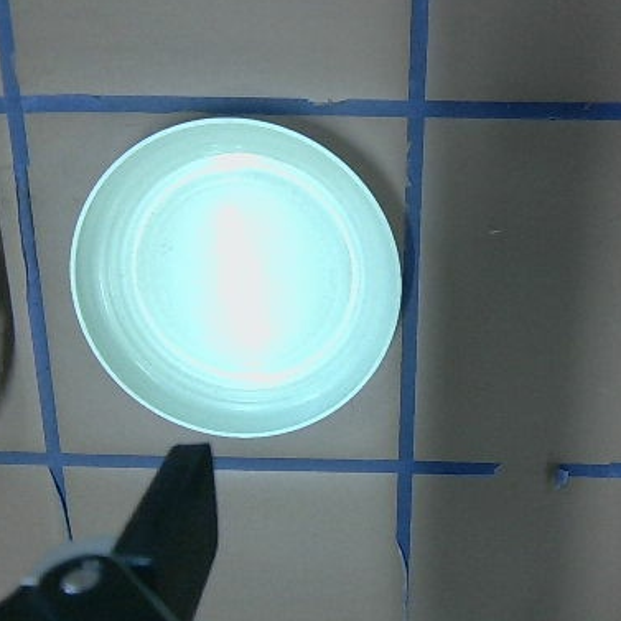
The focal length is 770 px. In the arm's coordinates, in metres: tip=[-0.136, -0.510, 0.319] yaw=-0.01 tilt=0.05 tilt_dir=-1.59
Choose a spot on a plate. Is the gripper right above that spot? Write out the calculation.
Plate: pixel (238, 270)
Spot straight below the gripper: (419, 207)
Offset right in the picture ≈ -0.112 m
Offset up in the picture ≈ -0.036 m
Picture right, in the arm's axes = (cos(yaw), sin(yaw)) = (cos(-0.01), sin(-0.01)) = (1.000, -0.010)
Picture up, in the arm's axes = (-sin(yaw), cos(yaw)) = (0.010, 1.000)
Move = offset right × picture right + offset up × picture up = -0.112 × (1.000, -0.010) + (-0.036) × (0.010, 1.000) = (-0.112, -0.035) m
Goal = tip + move = (-0.136, -0.510) + (-0.112, -0.035) = (-0.248, -0.545) m
Distance to move = √((-0.112)² + (-0.035)²) = 0.117 m
Lined up (within 0.02 m)? 0.117 ≥ 0.02, so no
